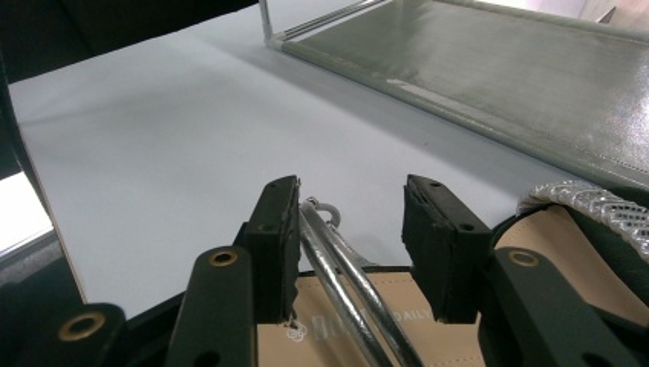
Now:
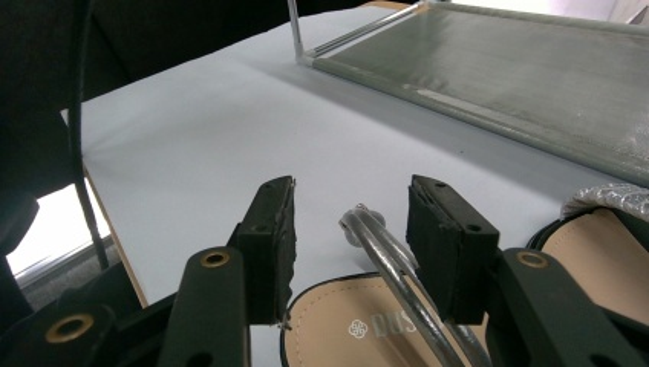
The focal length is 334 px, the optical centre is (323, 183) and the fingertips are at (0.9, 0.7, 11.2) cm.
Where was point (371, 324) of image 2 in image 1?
[311, 327]
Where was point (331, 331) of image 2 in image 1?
[268, 333]
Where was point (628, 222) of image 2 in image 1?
[578, 219]
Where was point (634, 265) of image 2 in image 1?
[581, 262]
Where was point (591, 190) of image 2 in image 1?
[546, 187]
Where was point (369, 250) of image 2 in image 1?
[307, 247]
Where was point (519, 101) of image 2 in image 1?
[486, 94]
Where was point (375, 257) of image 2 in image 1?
[313, 255]
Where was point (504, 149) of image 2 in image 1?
[467, 142]
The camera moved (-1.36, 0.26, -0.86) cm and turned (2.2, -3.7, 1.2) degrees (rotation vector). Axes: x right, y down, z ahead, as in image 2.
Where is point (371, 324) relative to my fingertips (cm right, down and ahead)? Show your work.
Match in image 1: (311, 327)
Lens distortion: small
With the camera's turn undone = (311, 327) rotated by (-2.2, 3.7, -1.2) degrees = (336, 342)
Parallax in x = 336 − 371 = -35 px
Pixels from centre = 336 − 323 = 13 px
Depth = (focal length × move right − pixels from centre × move ahead) ÷ parallax = (334 × (-1.36) − 13 × (-0.86)) ÷ (-35) = (-454.24 − (-11.18)) ÷ (-35) = -443.06 ÷ (-35) = 12.7 cm
Right of the camera = (x − centre x) × depth ÷ focal length = (371 − 323) × 12.7 ÷ 334 = 1.8 cm
Down from the camera = (y − centre y) × depth ÷ focal length = (324 − 183) × 12.7 ÷ 334 = 5.4 cm
From the fingertips = (right, down, depth) − fingertips = (1.8, 5.4, 12.7) − (0.9, 0.7, 11.2) = (0.9, 4.7, 1.5) cm
Would the fingertips close on that exact spot? no
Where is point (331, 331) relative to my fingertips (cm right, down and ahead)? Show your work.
Match in image 1: (268, 333)
Lens distortion: small
With the camera's turn undone = (268, 333) rotated by (-2.2, 3.7, -1.2) degrees = (292, 348)
Parallax in x = 292 − 331 = -39 px
Pixels from centre = 292 − 323 = -31 px
Depth = (focal length × move right − pixels from centre × move ahead) ÷ parallax = (334 × (-1.36) − (-31) × (-0.86)) ÷ (-39) = (-454.24 − 26.66) ÷ (-39) = -480.9 ÷ (-39) = 12.3 cm
Right of the camera = (x − centre x) × depth ÷ focal length = (331 − 323) × 12.3 ÷ 334 = 0.3 cm
Down from the camera = (y − centre y) × depth ÷ focal length = (331 − 183) × 12.3 ÷ 334 = 5.5 cm
From the fingertips = (right, down, depth) − fingertips = (0.3, 5.5, 12.3) − (0.9, 0.7, 11.2) = (-0.6, 4.8, 1.1) cm
Would the fingertips close on that exact spot? no
